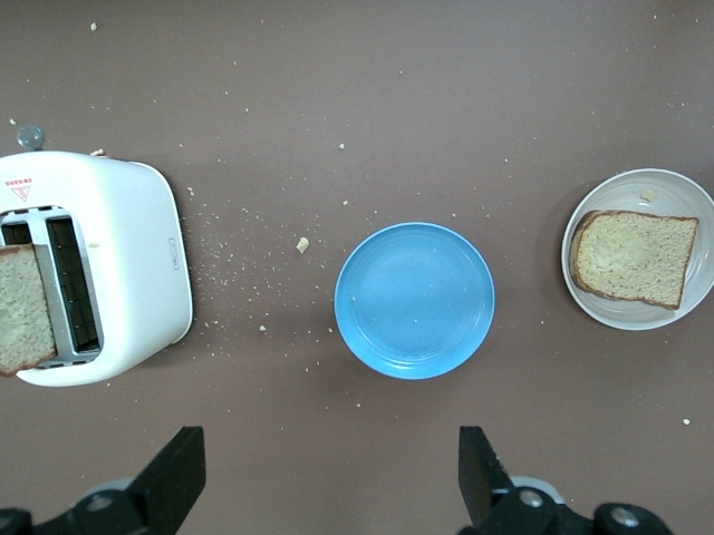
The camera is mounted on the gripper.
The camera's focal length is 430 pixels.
Determine whether the blue plate is wider than 0.44 m. Yes or no?
No
Out of the toaster and the blue plate, which is closer in?
The toaster
